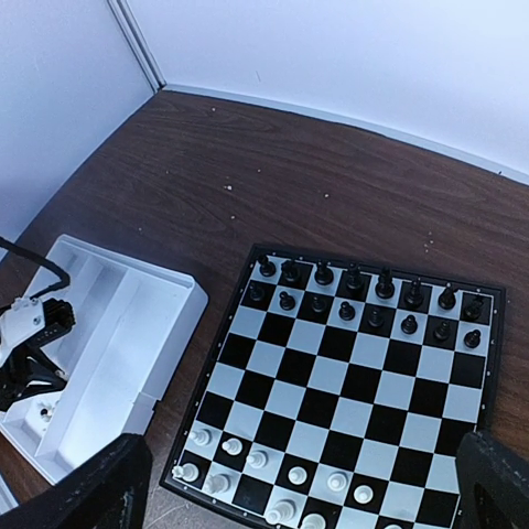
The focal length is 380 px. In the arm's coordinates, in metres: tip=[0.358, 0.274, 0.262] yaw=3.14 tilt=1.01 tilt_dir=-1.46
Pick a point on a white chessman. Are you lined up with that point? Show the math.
White chessman: pixel (282, 511)
Where the gripper would land, going straight down: (355, 474)
Error right in the image ≈ -0.063 m
Error up in the image ≈ -0.032 m
Image right, in the arm's axes = (cos(yaw), sin(yaw)) = (cos(3.14), sin(3.14)) = (-1.000, 0.002)
Image up, in the arm's axes = (-sin(yaw), cos(yaw)) = (-0.002, -1.000)
Move = error right × image right + error up × image up = -0.063 × (-1.000, 0.002) + (-0.032) × (-0.002, -1.000) = (0.063, 0.032) m
Goal = tip + move = (0.358, 0.274) + (0.063, 0.032) = (0.421, 0.306) m
Distance to move = √(0.063² + 0.032²) = 0.071 m
Lined up (within 0.02 m)? 0.071 ≥ 0.02, so no
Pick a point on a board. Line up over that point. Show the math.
Board: pixel (367, 402)
Where the gripper would land, going straight down: (355, 474)
Error right in the image ≈ 0.014 m
Error up in the image ≈ 0.064 m
Image right, in the arm's axes = (cos(yaw), sin(yaw)) = (cos(3.14), sin(3.14)) = (-1.000, 0.002)
Image up, in the arm's axes = (-sin(yaw), cos(yaw)) = (-0.002, -1.000)
Move = error right × image right + error up × image up = 0.014 × (-1.000, 0.002) + 0.064 × (-0.002, -1.000) = (-0.014, -0.064) m
Goal = tip + move = (0.358, 0.274) + (-0.014, -0.064) = (0.344, 0.210) m
Distance to move = √((-0.014)² + (-0.064)²) = 0.066 m
Lined up already (within 0.02 m)? 0.066 ≥ 0.02, so no
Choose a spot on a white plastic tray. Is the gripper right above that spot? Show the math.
White plastic tray: pixel (137, 309)
Where the gripper would land, going straight down: (355, 474)
Error right in the image ≈ -0.249 m
Error up in the image ≈ 0.187 m
Image right, in the arm's axes = (cos(yaw), sin(yaw)) = (cos(3.14), sin(3.14)) = (-1.000, 0.002)
Image up, in the arm's axes = (-sin(yaw), cos(yaw)) = (-0.002, -1.000)
Move = error right × image right + error up × image up = -0.249 × (-1.000, 0.002) + 0.187 × (-0.002, -1.000) = (0.249, -0.187) m
Goal = tip + move = (0.358, 0.274) + (0.249, -0.187) = (0.607, 0.087) m
Distance to move = √(0.249² + (-0.187)²) = 0.311 m
Lined up (within 0.02 m)? 0.311 ≥ 0.02, so no
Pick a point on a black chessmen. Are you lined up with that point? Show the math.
Black chessmen: pixel (267, 269)
Where the gripper would land, going straight down: (355, 474)
Error right in the image ≈ -0.077 m
Error up in the image ≈ 0.209 m
Image right, in the arm's axes = (cos(yaw), sin(yaw)) = (cos(3.14), sin(3.14)) = (-1.000, 0.002)
Image up, in the arm's axes = (-sin(yaw), cos(yaw)) = (-0.002, -1.000)
Move = error right × image right + error up × image up = -0.077 × (-1.000, 0.002) + 0.209 × (-0.002, -1.000) = (0.077, -0.209) m
Goal = tip + move = (0.358, 0.274) + (0.077, -0.209) = (0.435, 0.065) m
Distance to move = √(0.077² + (-0.209)²) = 0.223 m
Lined up (within 0.02 m)? 0.223 ≥ 0.02, so no
